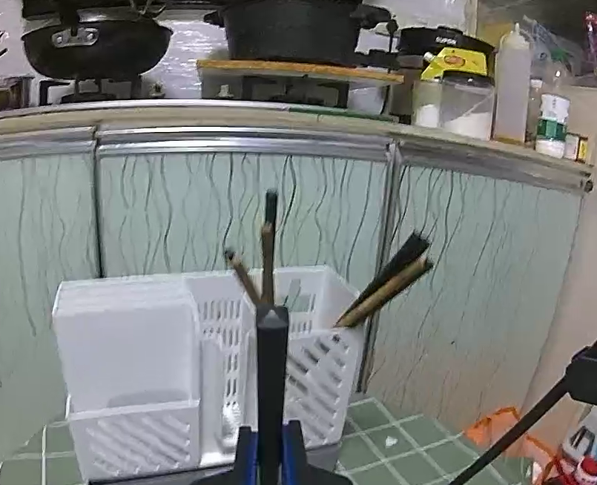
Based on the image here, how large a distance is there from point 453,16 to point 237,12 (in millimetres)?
711

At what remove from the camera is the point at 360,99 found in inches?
47.79

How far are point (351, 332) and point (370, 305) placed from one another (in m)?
0.032

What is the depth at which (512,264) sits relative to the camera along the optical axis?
31.32 inches

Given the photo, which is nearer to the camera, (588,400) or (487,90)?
(588,400)

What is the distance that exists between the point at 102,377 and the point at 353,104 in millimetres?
1074

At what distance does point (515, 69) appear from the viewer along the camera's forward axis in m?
0.779

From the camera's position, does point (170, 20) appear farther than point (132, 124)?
Yes

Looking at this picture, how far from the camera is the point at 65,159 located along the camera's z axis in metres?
0.608

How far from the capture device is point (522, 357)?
873 mm

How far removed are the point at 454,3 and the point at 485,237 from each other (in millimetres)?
858

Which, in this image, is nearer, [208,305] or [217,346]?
[217,346]

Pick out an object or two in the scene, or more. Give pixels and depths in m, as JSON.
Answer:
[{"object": "white holder", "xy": [191, 374], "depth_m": 0.324}]

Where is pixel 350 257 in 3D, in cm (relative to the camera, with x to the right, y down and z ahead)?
(8.4, 2.4, 74.0)

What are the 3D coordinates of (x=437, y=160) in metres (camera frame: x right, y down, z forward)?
(0.224, -0.138, 0.710)

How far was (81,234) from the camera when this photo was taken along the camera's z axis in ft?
2.112

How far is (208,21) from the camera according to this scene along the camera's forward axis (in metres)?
0.987

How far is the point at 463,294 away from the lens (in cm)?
78.7
